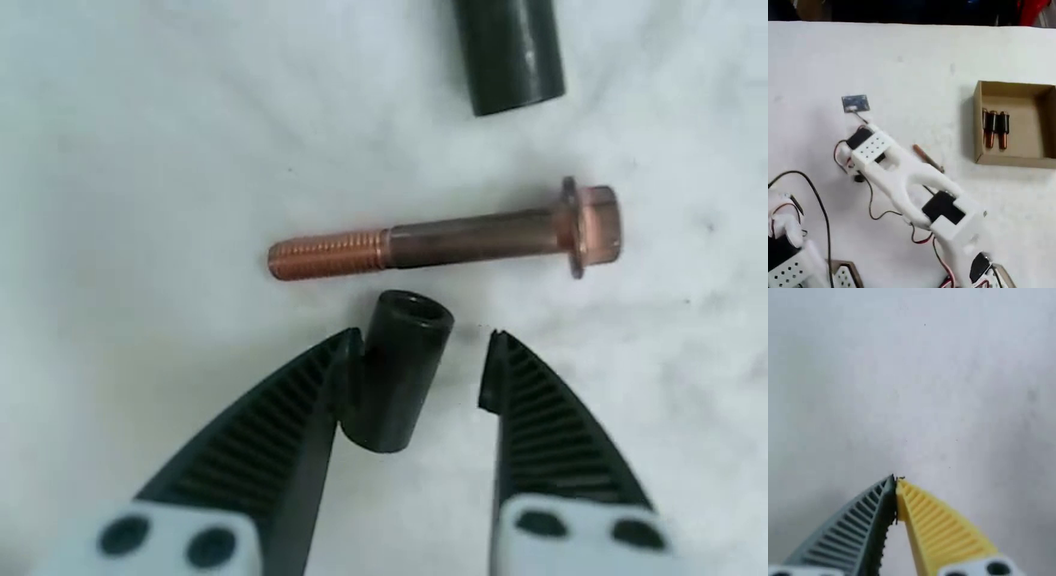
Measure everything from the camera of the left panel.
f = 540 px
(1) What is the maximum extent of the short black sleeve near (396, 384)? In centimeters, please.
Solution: 3.9 centimeters.
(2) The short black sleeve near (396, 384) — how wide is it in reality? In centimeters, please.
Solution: 1.8 centimeters.
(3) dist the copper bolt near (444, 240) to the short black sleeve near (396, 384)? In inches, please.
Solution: 1.4 inches.
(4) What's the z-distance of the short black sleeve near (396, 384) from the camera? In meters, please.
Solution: 0.124 meters.
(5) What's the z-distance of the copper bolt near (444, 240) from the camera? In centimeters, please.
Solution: 12.1 centimeters.
